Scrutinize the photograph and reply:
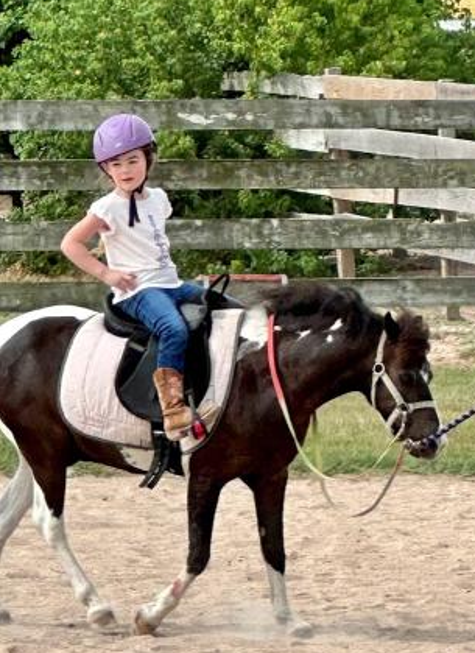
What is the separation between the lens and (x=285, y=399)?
776 centimetres

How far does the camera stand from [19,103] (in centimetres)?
1342

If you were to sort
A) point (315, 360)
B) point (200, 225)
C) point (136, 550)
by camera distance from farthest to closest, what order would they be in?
point (200, 225) > point (136, 550) > point (315, 360)

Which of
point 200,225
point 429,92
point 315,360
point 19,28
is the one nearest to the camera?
point 315,360

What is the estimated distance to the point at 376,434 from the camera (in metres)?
11.8

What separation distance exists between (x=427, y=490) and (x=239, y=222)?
3.16 meters

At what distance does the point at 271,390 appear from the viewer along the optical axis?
7792 mm

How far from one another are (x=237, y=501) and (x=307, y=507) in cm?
40

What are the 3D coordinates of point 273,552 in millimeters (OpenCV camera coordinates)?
(131, 829, 7899)

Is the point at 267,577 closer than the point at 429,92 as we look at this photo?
Yes

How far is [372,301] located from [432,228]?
2.02ft

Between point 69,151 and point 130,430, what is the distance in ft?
29.4

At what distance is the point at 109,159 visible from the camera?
7.73m

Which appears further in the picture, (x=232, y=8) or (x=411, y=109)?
(x=232, y=8)

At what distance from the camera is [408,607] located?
8.35m

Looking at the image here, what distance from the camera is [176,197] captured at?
55.5ft

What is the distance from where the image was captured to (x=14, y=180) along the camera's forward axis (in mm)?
13332

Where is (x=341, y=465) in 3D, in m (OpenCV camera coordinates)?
(0.54, 0.71, 11.07)

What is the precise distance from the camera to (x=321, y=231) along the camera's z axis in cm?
1338

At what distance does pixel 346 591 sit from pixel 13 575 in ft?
4.55

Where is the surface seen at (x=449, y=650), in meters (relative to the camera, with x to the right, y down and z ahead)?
(0.75, 1.15, 7.64)

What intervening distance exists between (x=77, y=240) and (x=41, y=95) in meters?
9.07
